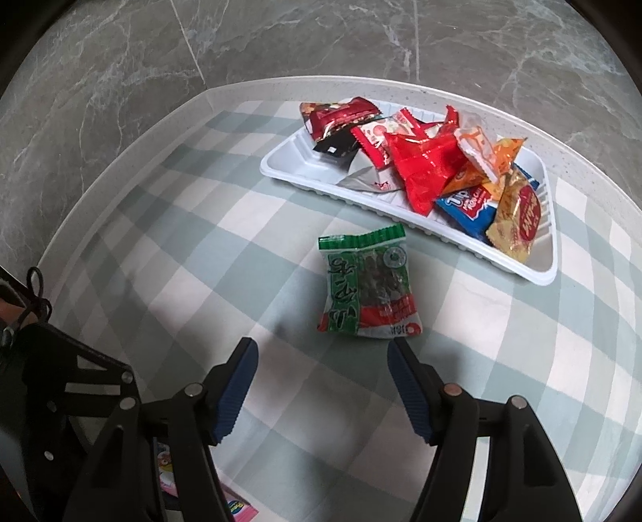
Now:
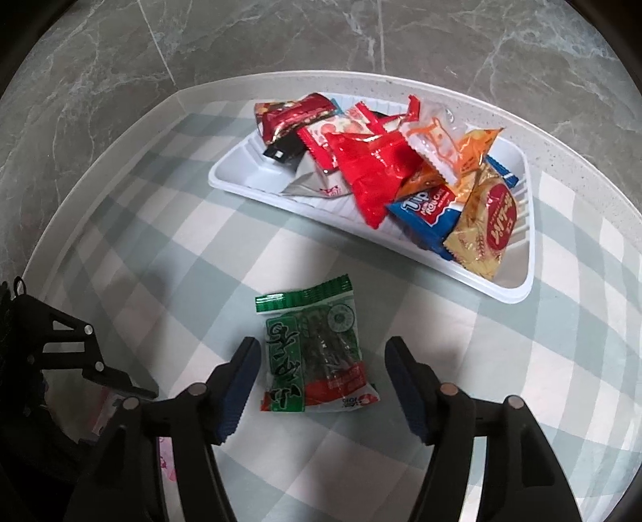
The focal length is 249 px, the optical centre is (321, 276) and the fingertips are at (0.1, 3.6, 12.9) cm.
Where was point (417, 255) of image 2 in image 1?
[462, 241]
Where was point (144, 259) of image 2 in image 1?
[186, 245]
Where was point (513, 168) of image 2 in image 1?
[534, 174]
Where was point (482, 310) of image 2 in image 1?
[514, 293]
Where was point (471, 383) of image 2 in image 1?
[508, 355]
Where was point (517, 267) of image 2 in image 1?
[543, 256]
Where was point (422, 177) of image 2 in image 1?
[466, 177]
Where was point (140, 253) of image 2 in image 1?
[181, 239]
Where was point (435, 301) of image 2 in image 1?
[476, 285]
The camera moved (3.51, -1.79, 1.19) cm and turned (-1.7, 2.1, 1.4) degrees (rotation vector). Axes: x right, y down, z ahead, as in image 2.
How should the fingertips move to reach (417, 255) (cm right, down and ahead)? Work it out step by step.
Same point in image 1: (462, 241)
Lens distortion: too large to triangulate
Estimated depth: about 13.7 cm
Right of the camera: about 5.6 cm
Down from the camera: about -1.2 cm
Offset = (right, down, depth) - fingertips = (5.6, -1.2, 13.7) - (0.1, 3.6, 12.9) = (5.5, -4.8, 0.8) cm
Between the fingers? no
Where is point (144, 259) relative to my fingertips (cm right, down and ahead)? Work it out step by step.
Same point in image 1: (186, 245)
Lens distortion: too large to triangulate
Estimated depth: about 21.1 cm
Right of the camera: about -18.5 cm
Down from the camera: about -1.7 cm
Offset = (right, down, depth) - fingertips = (-18.5, -1.7, 21.1) - (0.1, 3.6, 12.9) = (-18.6, -5.3, 8.2) cm
Between the fingers? no
